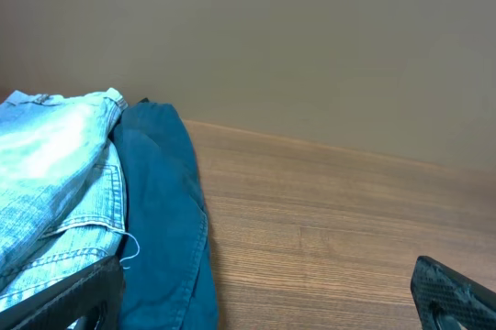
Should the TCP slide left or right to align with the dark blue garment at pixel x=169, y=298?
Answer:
left
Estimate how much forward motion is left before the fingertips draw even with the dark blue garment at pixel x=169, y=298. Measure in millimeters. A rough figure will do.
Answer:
82mm
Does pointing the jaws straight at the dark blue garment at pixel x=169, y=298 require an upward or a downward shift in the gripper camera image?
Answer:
down
